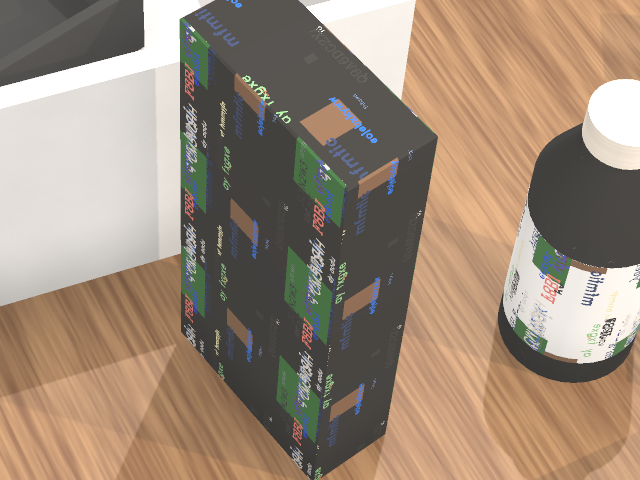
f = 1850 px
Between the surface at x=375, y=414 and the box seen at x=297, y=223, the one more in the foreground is the box seen at x=297, y=223.
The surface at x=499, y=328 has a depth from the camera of 74.3 cm.
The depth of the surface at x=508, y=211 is 77.8 cm.
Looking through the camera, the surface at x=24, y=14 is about 81.8 cm away.
